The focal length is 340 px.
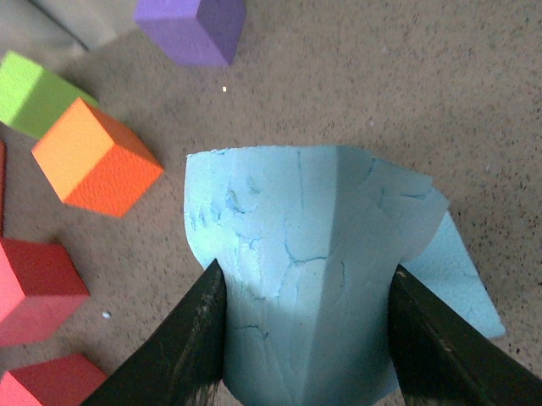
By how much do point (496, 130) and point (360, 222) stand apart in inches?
8.02

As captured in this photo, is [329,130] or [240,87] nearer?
[329,130]

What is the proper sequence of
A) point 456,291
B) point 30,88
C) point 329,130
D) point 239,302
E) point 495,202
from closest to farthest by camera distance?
point 239,302 < point 456,291 < point 495,202 < point 329,130 < point 30,88

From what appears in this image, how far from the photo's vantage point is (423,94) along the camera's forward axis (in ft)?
0.802

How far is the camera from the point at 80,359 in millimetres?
266

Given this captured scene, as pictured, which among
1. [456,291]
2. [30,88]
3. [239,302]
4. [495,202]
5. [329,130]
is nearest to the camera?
[239,302]

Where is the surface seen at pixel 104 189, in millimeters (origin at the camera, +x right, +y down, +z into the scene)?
(-131, -14, 265)

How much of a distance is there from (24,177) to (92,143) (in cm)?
16.9

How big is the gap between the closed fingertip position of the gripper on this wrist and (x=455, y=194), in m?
0.164

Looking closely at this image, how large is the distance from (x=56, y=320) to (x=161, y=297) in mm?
97

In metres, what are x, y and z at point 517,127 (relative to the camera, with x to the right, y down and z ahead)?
(0.162, -0.053, 0.219)

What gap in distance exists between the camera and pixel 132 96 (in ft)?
1.092

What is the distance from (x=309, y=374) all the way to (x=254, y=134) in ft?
0.758

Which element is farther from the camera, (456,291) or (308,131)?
(308,131)

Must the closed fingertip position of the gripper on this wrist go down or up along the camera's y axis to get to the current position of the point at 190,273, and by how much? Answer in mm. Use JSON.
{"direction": "down", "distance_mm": 33}

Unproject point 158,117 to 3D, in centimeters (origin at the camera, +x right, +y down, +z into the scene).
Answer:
(-10.5, -8.5, 31.6)

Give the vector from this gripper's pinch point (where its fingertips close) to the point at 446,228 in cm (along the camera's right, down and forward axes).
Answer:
(7.0, -0.9, 5.1)

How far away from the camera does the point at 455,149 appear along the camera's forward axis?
22.7cm

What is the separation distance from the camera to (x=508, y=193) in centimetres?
21.0

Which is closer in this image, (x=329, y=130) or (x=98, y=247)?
(x=329, y=130)

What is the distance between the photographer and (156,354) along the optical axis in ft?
0.208

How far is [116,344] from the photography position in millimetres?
267

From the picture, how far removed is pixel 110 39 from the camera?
1.196 ft

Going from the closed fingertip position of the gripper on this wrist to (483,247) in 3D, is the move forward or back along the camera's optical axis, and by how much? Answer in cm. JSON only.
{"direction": "forward", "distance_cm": 10.5}

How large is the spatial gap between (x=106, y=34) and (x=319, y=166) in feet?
1.282

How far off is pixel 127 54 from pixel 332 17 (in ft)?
0.694

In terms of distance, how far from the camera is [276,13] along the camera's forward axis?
0.994ft
